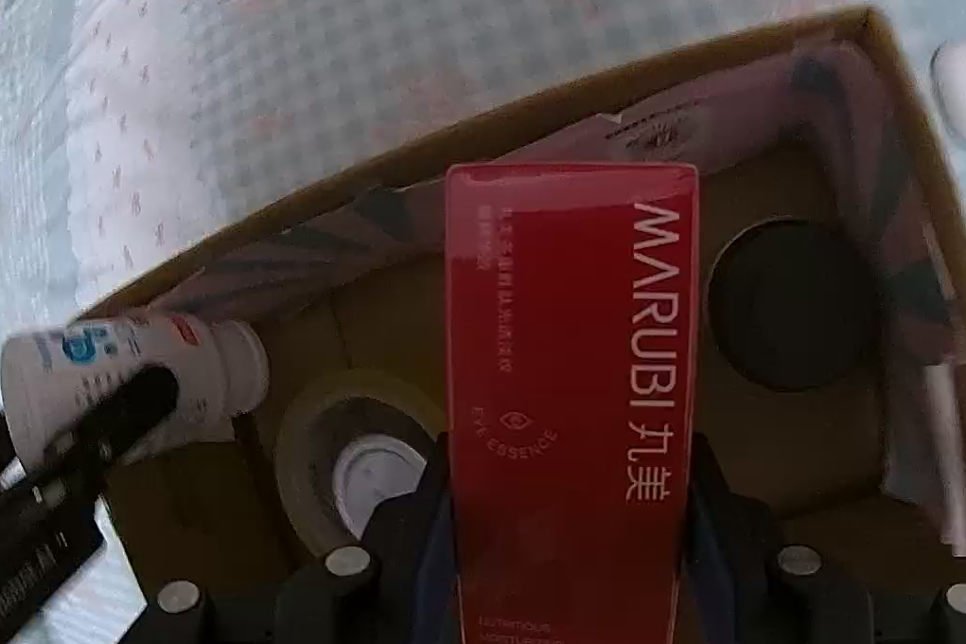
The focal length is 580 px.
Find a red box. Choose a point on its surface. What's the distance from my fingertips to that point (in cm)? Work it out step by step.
Where the fingertips would meet: pixel (570, 462), depth ≈ 12.9 cm
Red box: pixel (568, 265), depth ≈ 9.2 cm
Forward = object depth - fingertip depth = 9.2 - 12.9 = -3.7 cm
Right of the fingertips ≈ -0.1 cm
Down from the fingertips ≈ -4.2 cm
Total distance = √(forward² + right² + down²) = √((-3.7)² + (-0.1)² + (-4.2)²) = 5.6 cm
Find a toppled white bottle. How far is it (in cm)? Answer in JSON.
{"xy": [74, 381], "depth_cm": 12.4}
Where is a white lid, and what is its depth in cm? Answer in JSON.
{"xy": [378, 466], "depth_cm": 20.8}
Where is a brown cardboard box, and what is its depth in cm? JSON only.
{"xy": [195, 513], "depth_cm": 22.0}
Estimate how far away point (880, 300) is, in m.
0.16
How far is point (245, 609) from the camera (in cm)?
6.7
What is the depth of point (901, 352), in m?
0.15
